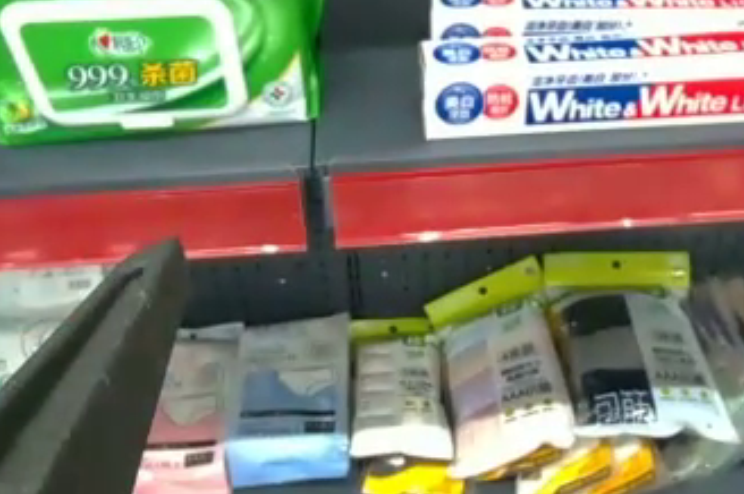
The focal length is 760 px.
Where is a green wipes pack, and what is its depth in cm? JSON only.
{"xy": [134, 26], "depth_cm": 36.6}
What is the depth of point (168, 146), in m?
0.415
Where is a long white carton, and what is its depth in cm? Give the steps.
Location: (509, 84)
Opposite edges: (614, 39), (617, 127)
Size in the image = sqrt((617 - 614)**2 + (127 - 39)**2) = 88 px
Physical size ~ 4.5 cm
Depth = focal length * physical size / size in the image = 760 * 4.5 / 88 = 38.9 cm
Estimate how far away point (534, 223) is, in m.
0.396
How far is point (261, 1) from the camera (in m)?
0.369
